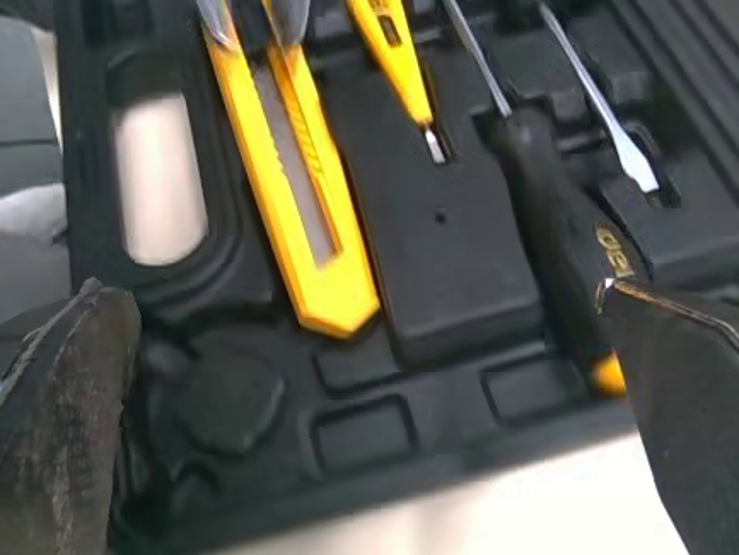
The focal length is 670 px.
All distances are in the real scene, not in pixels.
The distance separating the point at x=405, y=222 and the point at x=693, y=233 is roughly 79 millimetres.
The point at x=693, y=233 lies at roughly 189 millimetres from the camera.
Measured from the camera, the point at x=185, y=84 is 218 millimetres away.
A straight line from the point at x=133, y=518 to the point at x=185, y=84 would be 134 millimetres long.
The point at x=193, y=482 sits 172 millimetres from the camera.
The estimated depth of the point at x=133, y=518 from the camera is 167 millimetres.
